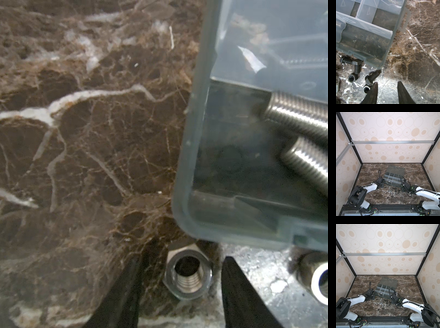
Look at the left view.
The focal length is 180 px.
Prompt: I need the distance between the fingertips and the silver nut at <187, 279>. Report lengths in centimetres. Digits only.
Response: 1.2

